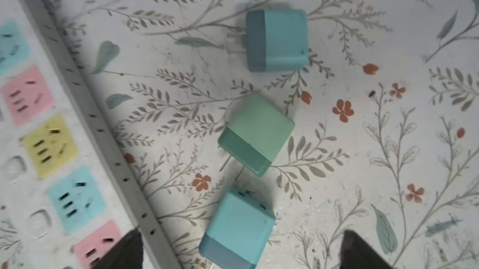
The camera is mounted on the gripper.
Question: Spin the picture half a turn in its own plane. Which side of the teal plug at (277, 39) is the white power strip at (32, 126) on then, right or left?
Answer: Right.

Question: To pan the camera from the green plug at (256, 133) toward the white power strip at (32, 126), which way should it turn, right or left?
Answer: Left.

